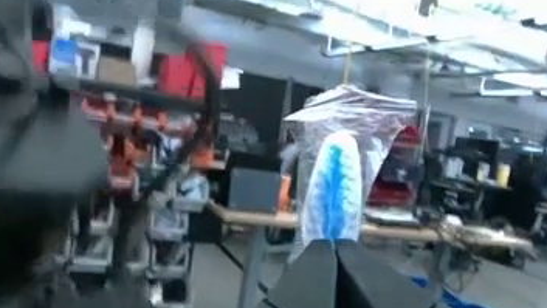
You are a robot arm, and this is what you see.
Q: Along the camera's optical axis, how much farther is point (158, 82) than point (0, 163) (metres)? Round it.
A: Just about 1.9 metres.
Q: So how far away from us is point (135, 141) in this picture (metres)? Round it.
A: I'd estimate 2.1 metres.
Q: Give me the depth of point (96, 102). I need it in metres. Round it.
A: The camera is 2.0 metres from point (96, 102).
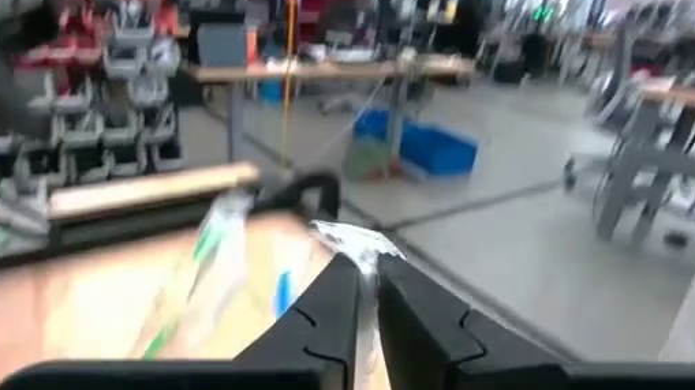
Q: Along the camera's optical axis, how much farther is point (217, 115) than point (294, 56) (metres)? Round it.
A: Just about 1.4 metres.
Q: So how far away from us is point (564, 307) in this picture (metres)? Round it.
A: I'd estimate 1.9 metres.
Q: Give me the depth of point (667, 287). I need it in metres. Round it.
A: The camera is 2.1 metres from point (667, 287).
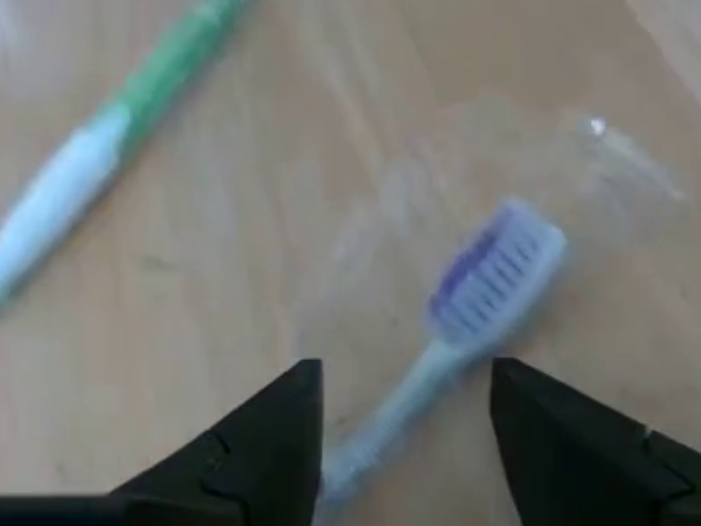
Q: So how far away from us is point (64, 48) in this picture (metres)? Round it.
A: I'd estimate 0.2 metres.
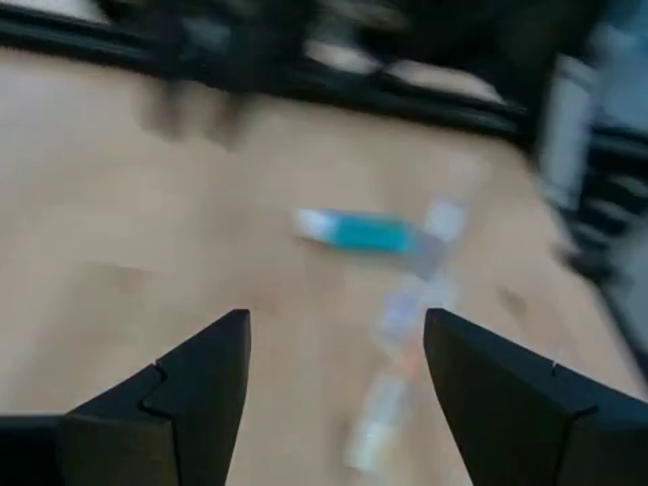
Q: So how far away from us is point (573, 111) in this picture (metres)? Round it.
A: I'd estimate 0.5 metres.
